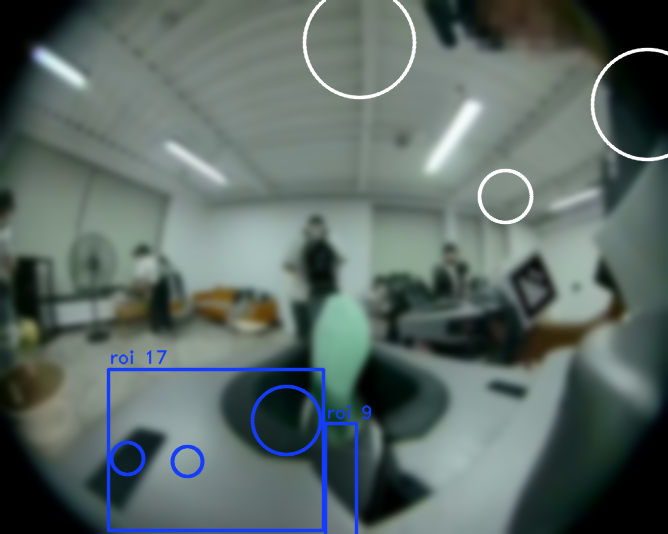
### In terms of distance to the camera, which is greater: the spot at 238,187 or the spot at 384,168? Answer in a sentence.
That's the spot at 238,187.

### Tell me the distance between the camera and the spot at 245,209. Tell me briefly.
3.31 m from the camera.

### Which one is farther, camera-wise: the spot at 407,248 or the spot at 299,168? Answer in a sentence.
That would be the spot at 407,248.

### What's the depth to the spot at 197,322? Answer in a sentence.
That's 2.49 m.

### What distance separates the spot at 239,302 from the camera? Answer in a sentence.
It's about 2.67 m away.

